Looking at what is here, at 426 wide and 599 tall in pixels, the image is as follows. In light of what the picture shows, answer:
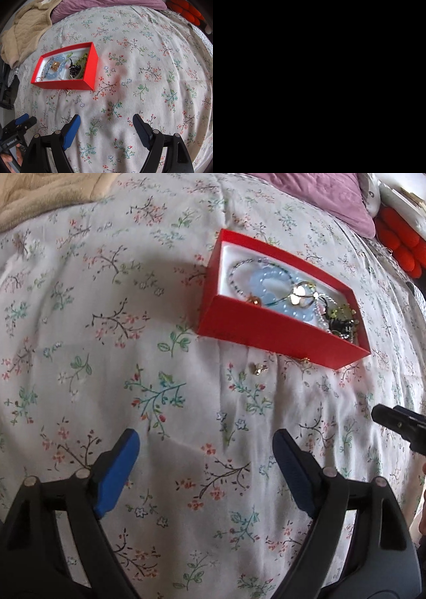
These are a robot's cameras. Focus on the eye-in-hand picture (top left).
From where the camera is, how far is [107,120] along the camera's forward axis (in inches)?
6.04

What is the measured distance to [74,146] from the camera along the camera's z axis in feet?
0.486

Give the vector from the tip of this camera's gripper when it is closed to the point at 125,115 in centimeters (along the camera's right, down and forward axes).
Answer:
(3.3, 0.4, 1.8)

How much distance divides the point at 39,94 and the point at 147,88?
306mm

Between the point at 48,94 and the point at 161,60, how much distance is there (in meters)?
0.326

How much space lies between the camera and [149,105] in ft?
0.473

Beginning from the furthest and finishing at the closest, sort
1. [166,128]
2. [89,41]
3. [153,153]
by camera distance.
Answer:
1. [89,41]
2. [166,128]
3. [153,153]

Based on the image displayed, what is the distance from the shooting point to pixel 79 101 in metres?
0.174

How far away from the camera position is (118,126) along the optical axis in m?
0.145

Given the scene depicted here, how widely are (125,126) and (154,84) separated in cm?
10.7

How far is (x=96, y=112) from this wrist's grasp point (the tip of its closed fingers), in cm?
4.0

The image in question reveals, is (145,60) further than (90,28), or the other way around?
(90,28)

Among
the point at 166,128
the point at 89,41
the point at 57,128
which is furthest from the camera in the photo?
the point at 89,41

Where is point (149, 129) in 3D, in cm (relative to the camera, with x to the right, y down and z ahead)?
(4.5, 3.8, 7.3)

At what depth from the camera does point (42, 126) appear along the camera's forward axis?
6.76 inches

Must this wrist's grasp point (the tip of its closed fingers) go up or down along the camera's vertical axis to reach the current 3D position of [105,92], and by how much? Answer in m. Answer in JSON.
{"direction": "up", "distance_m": 0.039}

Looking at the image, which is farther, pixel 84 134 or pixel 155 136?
pixel 84 134

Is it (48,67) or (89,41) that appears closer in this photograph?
(48,67)

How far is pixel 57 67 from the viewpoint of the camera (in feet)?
0.539

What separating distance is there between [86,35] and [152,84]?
0.840 feet

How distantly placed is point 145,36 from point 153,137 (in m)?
0.260

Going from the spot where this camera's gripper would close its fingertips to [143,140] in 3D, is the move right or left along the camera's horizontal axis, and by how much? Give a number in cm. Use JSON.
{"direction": "right", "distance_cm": 3.8}

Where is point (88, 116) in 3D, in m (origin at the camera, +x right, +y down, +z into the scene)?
(-0.038, 0.047, 0.164)

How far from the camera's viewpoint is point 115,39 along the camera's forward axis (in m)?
0.200

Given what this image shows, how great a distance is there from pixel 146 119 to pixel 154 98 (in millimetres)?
45

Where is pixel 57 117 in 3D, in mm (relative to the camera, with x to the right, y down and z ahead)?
(-123, 61, 175)

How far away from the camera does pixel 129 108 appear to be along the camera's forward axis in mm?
149
